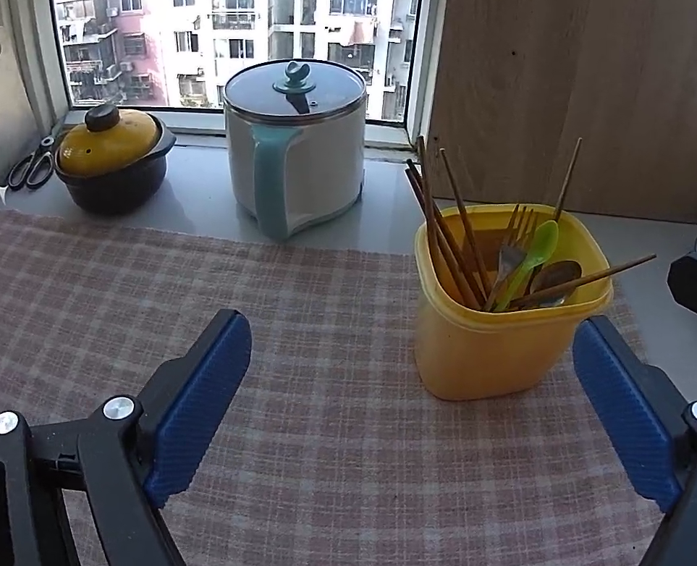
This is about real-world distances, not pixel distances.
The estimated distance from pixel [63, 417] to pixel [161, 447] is 0.372 m.
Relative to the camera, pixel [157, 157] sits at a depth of 0.506 m.
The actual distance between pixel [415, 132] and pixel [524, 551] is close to 0.564 m.
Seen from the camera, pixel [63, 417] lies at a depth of 0.346 m.
